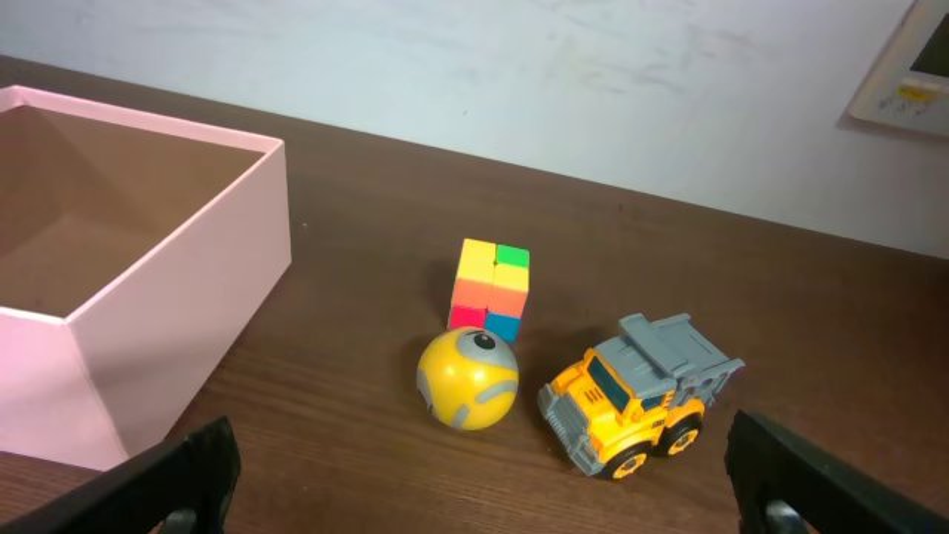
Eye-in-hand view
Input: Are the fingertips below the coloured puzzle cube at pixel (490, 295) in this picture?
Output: Yes
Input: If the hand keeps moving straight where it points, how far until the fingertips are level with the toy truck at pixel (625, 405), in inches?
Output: 4.9 in
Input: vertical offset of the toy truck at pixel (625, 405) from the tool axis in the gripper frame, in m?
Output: 0.099 m down
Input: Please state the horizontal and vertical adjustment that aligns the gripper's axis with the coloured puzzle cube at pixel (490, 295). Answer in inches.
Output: 0.5 in right, 3.2 in down
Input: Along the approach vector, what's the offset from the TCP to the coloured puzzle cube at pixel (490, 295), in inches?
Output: 8.4 in
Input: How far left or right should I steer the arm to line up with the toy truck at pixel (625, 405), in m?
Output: 0.080 m right
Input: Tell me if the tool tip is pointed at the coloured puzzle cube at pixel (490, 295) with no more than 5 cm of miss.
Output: No
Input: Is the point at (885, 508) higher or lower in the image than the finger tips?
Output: Lower
